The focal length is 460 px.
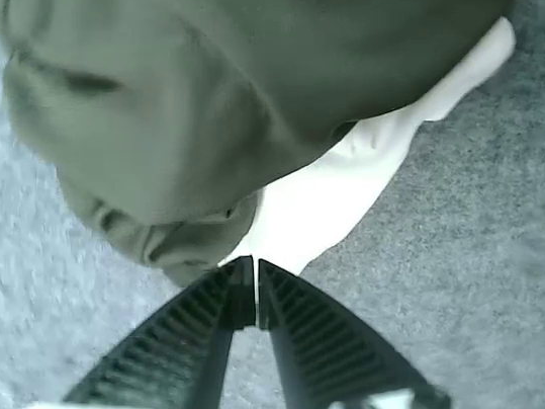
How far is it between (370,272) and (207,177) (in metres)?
0.112

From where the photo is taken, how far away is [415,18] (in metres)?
0.160

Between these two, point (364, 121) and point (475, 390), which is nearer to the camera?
point (364, 121)

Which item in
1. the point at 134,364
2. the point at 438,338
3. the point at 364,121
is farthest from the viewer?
the point at 438,338

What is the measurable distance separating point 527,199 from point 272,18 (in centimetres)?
14.7

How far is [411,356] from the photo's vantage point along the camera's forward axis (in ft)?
0.793

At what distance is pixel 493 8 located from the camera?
16.5 centimetres

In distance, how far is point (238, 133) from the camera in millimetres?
156

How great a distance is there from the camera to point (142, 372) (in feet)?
0.278

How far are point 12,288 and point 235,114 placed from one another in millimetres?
204

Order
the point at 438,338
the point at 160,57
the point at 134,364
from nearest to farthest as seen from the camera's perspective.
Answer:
the point at 134,364, the point at 160,57, the point at 438,338

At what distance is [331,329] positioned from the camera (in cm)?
9.7

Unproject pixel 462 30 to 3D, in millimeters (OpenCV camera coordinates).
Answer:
(69, -63, 163)

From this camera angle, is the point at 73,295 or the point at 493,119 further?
the point at 73,295

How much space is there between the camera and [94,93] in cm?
17.2

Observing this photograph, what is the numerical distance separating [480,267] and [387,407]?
0.173 meters

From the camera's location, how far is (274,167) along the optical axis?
0.170 meters

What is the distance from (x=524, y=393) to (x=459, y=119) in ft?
0.469

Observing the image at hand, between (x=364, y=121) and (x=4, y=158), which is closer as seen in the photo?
(x=364, y=121)

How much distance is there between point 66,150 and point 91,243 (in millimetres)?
91

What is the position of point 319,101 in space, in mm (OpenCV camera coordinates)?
(15, -34, 150)

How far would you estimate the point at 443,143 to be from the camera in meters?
0.212

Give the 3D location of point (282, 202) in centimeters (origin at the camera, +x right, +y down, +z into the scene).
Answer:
(0.4, -0.1, 19.7)
